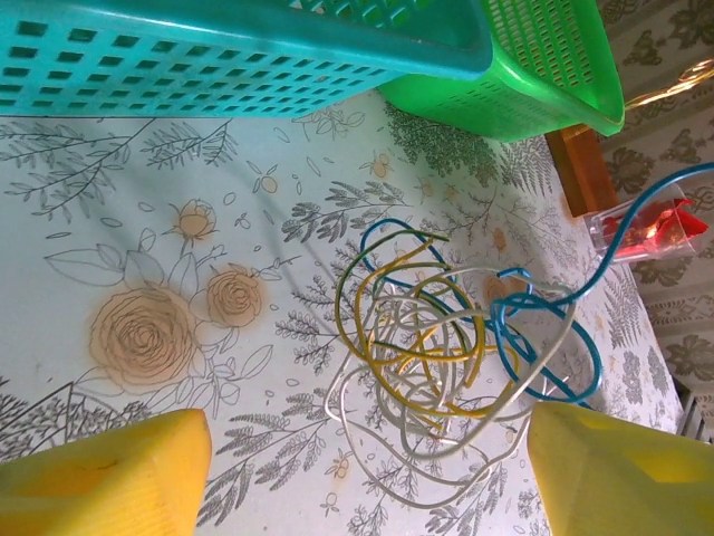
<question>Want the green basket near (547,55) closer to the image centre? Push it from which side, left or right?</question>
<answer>Right.</answer>
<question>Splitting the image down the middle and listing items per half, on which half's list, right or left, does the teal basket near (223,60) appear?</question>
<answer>Left.</answer>
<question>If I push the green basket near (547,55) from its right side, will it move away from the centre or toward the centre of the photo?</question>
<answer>Toward the centre.</answer>
